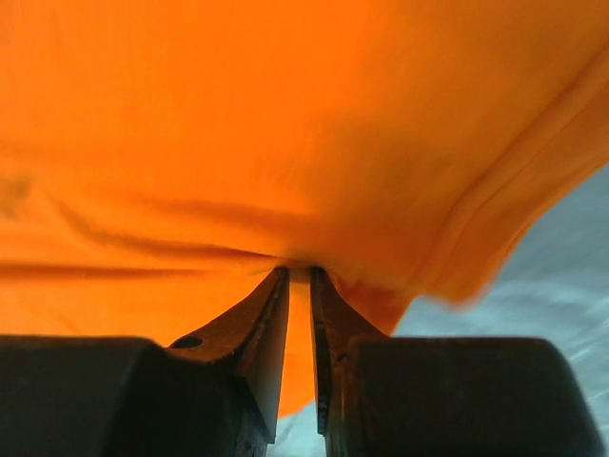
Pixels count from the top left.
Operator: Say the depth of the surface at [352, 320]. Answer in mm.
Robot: 89 millimeters
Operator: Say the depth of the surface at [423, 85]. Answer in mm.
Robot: 98 millimeters
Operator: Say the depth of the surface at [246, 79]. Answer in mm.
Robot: 100 millimeters
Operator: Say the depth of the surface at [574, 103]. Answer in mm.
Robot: 96 millimeters
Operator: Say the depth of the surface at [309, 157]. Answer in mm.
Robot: 115 millimeters
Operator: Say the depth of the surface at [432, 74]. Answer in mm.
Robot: 96 millimeters
